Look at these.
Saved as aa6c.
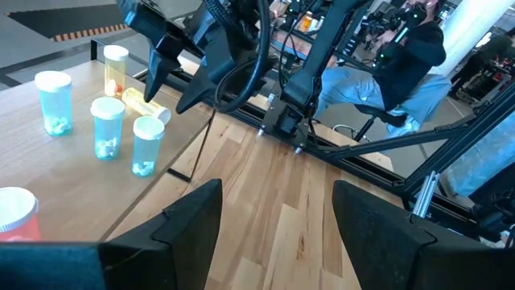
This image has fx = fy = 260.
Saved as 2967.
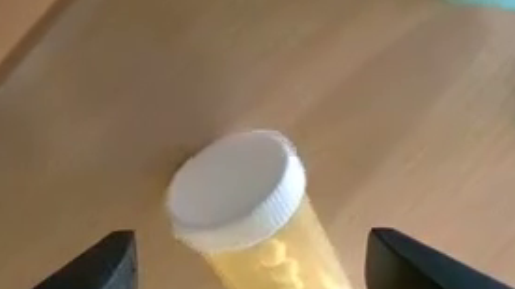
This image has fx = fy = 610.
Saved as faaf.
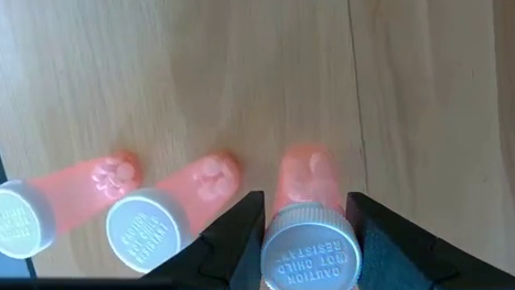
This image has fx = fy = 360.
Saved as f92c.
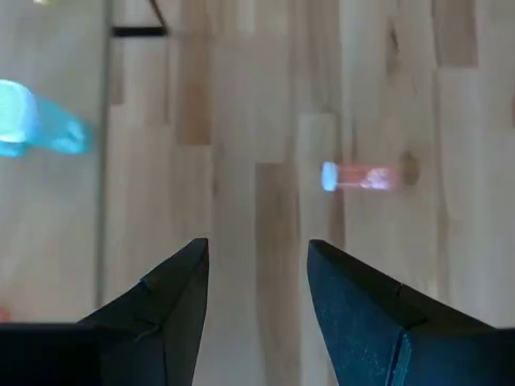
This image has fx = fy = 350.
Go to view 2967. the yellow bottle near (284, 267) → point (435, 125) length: 2.8 in.
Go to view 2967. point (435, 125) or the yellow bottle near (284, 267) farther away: Point (435, 125).
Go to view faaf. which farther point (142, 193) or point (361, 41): Point (361, 41).
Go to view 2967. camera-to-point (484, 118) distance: 6.7 in.
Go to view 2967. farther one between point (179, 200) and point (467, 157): Point (467, 157).
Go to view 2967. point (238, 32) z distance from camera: 4.9 in.
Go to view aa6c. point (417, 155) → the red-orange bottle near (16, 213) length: 111.2 in.
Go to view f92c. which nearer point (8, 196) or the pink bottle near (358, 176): Point (8, 196).
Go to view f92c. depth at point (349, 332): 3.2 in.
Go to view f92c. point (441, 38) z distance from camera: 14.0 in.
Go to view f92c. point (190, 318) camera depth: 2.9 in.
